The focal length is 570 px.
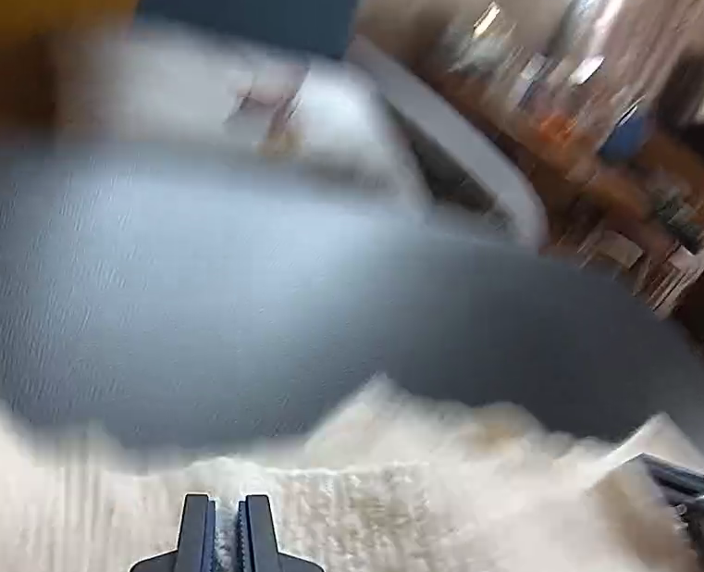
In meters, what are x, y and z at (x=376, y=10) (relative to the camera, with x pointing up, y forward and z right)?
(0.681, 1.303, 0.091)

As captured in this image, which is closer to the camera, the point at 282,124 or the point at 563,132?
the point at 282,124

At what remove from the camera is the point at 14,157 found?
0.265 metres

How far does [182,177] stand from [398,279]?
15.1cm

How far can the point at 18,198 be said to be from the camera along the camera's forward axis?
0.244 m

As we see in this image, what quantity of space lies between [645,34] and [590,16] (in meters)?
0.248

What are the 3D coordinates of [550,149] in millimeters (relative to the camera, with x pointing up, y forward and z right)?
(356, 1388, 524)

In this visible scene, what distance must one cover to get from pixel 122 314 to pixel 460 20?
1.456 m

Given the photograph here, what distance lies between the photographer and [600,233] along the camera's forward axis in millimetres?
1663

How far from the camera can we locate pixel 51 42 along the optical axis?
62.9cm

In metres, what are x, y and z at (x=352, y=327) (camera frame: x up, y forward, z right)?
(-0.022, 0.305, 0.000)

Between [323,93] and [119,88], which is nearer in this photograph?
[119,88]

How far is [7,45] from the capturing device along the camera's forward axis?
651 mm

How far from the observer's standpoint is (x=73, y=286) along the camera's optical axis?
0.728ft

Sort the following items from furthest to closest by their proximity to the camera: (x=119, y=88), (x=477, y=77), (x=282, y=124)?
(x=477, y=77), (x=282, y=124), (x=119, y=88)

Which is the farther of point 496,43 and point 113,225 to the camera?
point 496,43

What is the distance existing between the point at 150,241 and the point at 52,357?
3.79 inches

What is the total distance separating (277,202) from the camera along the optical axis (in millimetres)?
369

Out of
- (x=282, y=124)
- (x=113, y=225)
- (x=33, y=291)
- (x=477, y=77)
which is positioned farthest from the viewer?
(x=477, y=77)

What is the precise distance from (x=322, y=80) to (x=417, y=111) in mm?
164

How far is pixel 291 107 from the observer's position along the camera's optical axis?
0.770m

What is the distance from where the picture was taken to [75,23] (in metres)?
0.668

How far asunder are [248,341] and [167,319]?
38mm
